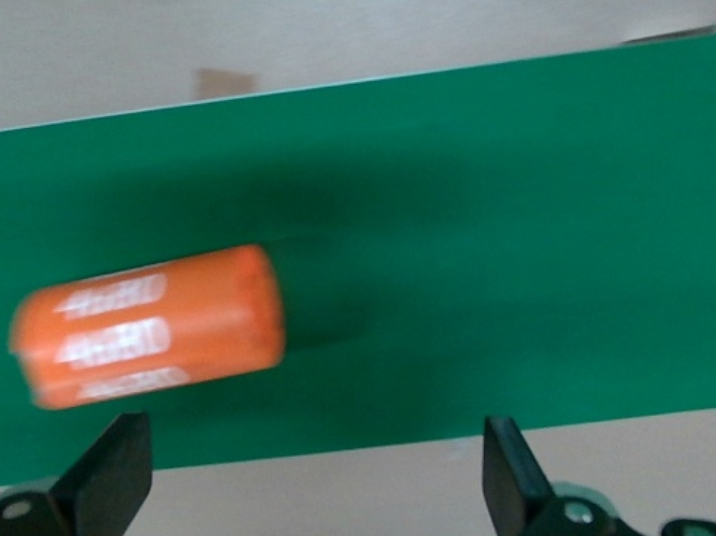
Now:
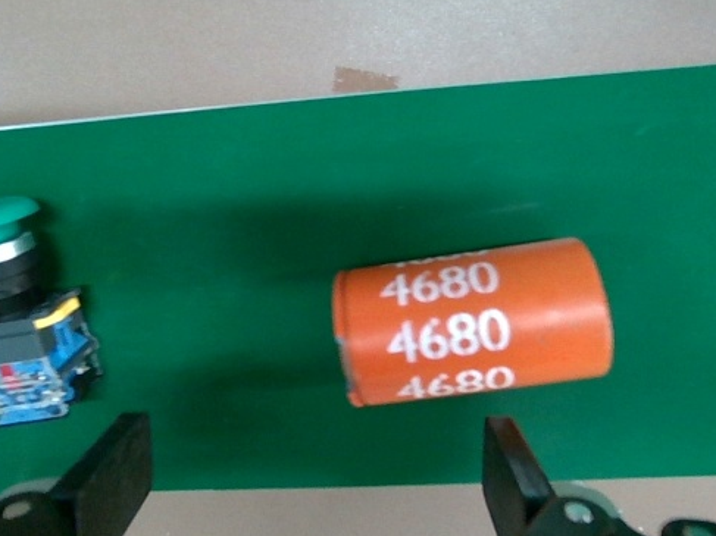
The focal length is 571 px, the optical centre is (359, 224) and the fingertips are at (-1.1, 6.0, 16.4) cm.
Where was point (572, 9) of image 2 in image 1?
[414, 3]
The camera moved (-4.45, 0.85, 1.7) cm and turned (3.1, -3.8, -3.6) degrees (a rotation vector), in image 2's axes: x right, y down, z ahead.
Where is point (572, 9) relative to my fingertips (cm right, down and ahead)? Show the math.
In image 1: (414, 3)
Lens distortion: small
Corrected for the turn = (414, 3) rotated by (-3.1, 3.8, 3.6) degrees = (464, 41)
Shift in x = 464 − 572 = -108 px
Pixels from centre = 464 − 359 = 105 px
Depth = (focal length × move right − pixels from centre × move ahead) / shift = (571 × (-4.45) − 105 × 1.7) / (-108) = (-2540.95 − 178.5) / (-108) = -2719.45 / (-108) = 25.2 cm
Right of the camera = (x − centre x) × depth / focal length = (572 − 359) × 25.2 / 571 = 9.4 cm
Down from the camera = (y − centre y) × depth / focal length = (9 − 224) × 25.2 / 571 = -9.5 cm
From the fingertips = (right, down, depth) − fingertips = (9.4, -9.5, 25.2) − (-1.1, 6.0, 16.4) = (10.5, -15.5, 8.8) cm
If I closed now, would that point be between the fingertips? no
